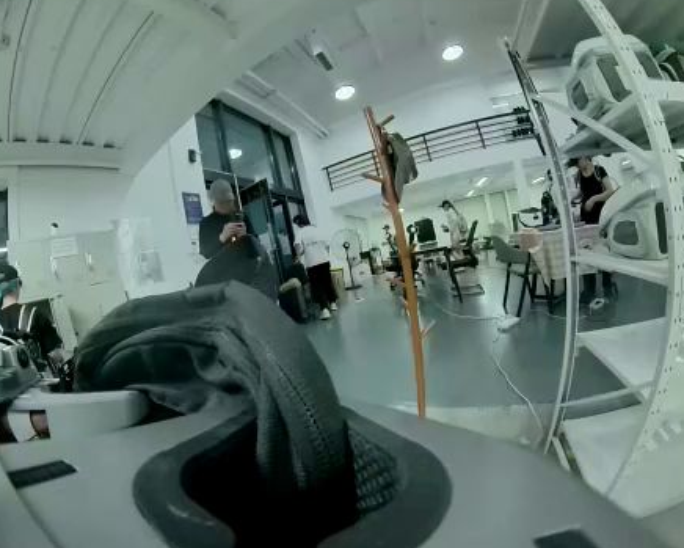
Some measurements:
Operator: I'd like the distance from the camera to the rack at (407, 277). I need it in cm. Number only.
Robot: 87.6
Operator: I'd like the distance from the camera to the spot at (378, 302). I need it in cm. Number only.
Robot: 397.1
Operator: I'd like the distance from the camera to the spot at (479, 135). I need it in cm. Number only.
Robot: 534.1
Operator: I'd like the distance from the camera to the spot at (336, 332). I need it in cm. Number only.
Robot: 294.8
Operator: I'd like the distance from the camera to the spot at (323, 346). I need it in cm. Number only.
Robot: 255.5
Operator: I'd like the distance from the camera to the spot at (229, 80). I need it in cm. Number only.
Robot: 133.7
